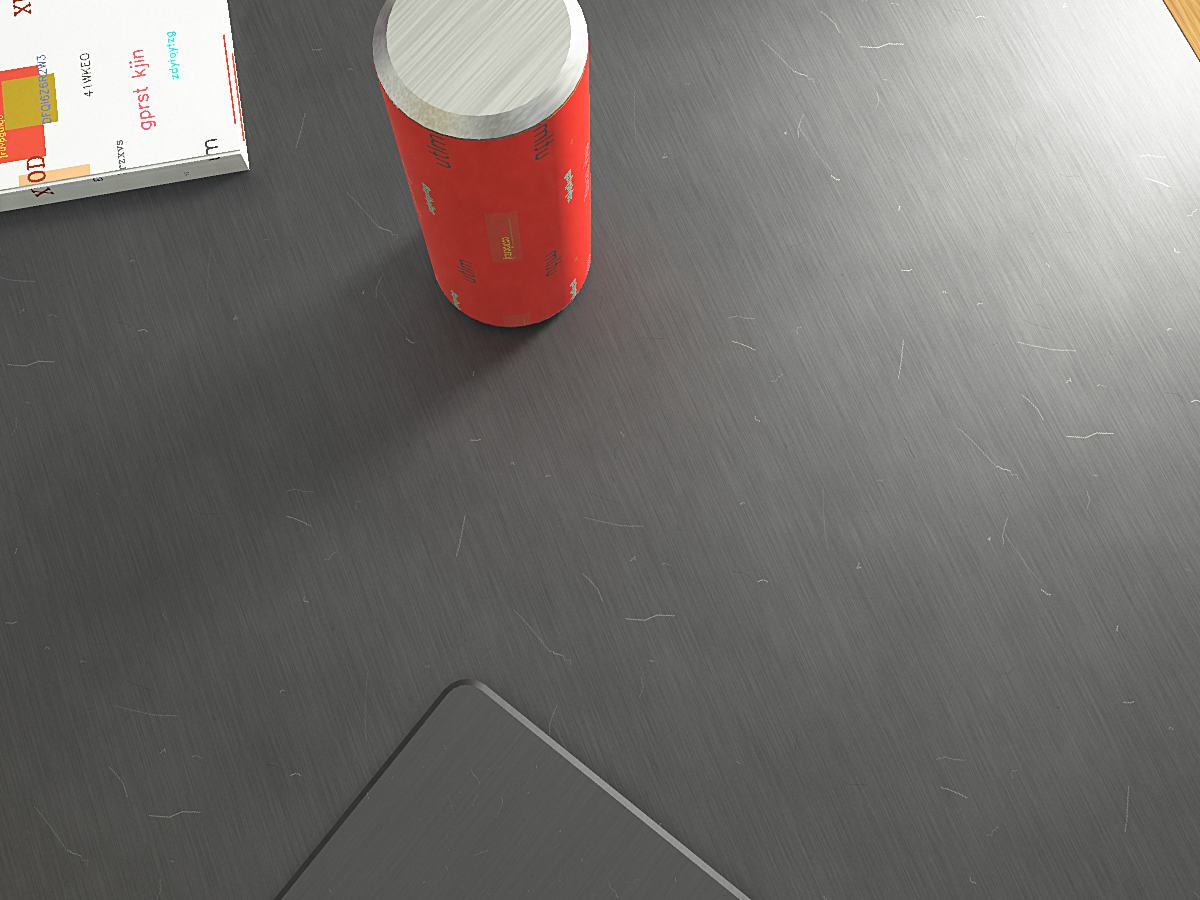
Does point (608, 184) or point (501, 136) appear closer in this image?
point (501, 136)

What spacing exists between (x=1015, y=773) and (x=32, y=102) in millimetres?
387

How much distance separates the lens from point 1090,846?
0.410 metres

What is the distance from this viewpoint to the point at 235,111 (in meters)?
0.476

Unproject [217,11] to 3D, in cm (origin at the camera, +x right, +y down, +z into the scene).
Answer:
(-13.2, -15.1, 47.4)

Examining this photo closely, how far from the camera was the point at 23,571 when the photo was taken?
17.04 inches

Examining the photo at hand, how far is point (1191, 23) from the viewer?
1.416 metres

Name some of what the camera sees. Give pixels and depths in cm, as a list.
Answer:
- can (494, 147): 33.4 cm

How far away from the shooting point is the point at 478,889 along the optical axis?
0.395m

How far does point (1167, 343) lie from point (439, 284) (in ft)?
0.792

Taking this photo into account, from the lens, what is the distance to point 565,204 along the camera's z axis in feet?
1.259

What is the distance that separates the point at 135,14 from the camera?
1.553ft

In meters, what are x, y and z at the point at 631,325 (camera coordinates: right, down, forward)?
(0.010, -0.041, 0.456)

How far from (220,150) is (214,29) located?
4.6 cm

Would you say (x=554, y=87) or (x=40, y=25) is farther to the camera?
(x=40, y=25)

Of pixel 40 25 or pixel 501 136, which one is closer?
pixel 501 136

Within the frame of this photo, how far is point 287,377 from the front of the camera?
0.451 metres

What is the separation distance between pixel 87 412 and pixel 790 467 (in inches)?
9.03
